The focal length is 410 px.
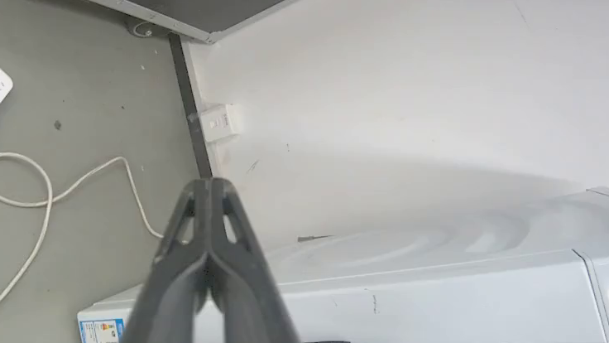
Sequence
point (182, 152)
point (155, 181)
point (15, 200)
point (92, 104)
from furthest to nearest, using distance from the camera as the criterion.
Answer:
1. point (182, 152)
2. point (155, 181)
3. point (92, 104)
4. point (15, 200)

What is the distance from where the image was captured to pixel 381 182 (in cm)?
106.9

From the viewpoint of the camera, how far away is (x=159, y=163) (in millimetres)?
1043

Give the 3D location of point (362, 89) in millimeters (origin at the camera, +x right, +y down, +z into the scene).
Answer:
(143, -208, 1083)

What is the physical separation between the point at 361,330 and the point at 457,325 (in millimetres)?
99

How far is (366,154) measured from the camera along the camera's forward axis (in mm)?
1083

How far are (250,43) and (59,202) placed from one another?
719mm

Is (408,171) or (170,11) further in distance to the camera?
(408,171)

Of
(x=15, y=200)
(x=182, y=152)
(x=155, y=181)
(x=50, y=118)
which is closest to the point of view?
(x=15, y=200)

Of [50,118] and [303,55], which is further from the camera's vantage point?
[303,55]

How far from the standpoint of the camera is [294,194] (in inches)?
45.01

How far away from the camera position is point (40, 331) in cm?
61.6

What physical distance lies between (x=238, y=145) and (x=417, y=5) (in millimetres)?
586

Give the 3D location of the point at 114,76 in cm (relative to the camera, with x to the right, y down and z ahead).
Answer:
(-48.4, -24.5, 96.3)

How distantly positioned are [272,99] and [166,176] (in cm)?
37.4

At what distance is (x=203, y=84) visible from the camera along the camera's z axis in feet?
4.08

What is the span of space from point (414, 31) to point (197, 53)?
632 mm

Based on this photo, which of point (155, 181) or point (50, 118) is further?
point (155, 181)

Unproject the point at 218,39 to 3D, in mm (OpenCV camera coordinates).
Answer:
(-260, -405, 1210)

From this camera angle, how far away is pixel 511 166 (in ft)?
3.24

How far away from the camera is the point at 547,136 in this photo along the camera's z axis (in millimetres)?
969

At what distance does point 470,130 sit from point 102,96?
2.839 ft

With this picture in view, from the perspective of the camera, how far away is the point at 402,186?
1.05 meters
